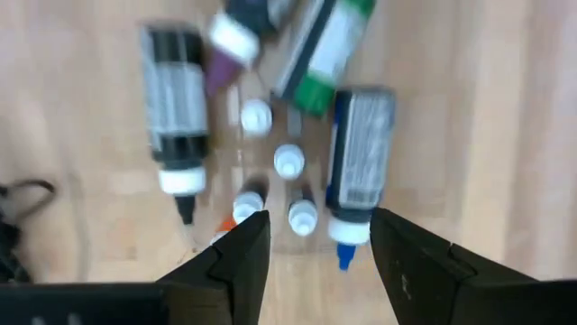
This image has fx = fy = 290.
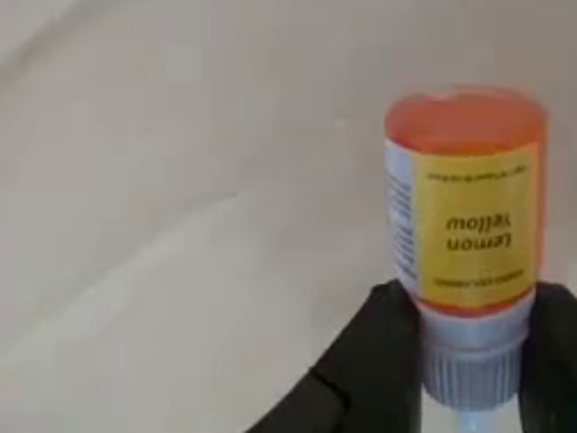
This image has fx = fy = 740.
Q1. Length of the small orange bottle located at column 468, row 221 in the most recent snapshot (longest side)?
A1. 40 mm

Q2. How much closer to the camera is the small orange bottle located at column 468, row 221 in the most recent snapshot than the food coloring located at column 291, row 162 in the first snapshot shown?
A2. 93 mm

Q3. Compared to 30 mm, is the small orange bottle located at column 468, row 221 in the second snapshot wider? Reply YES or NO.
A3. NO

